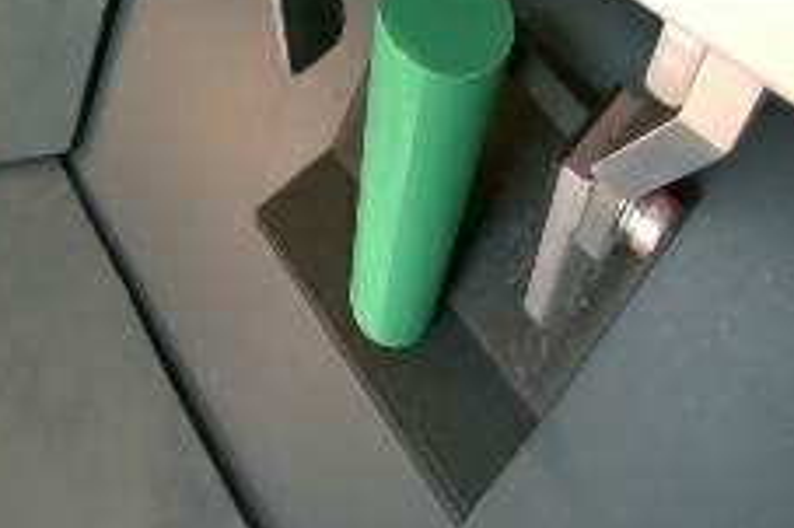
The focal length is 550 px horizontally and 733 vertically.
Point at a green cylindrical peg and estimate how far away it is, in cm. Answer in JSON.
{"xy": [445, 33], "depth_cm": 12.2}
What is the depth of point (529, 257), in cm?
19.0
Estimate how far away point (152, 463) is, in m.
0.292
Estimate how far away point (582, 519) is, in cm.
19.4
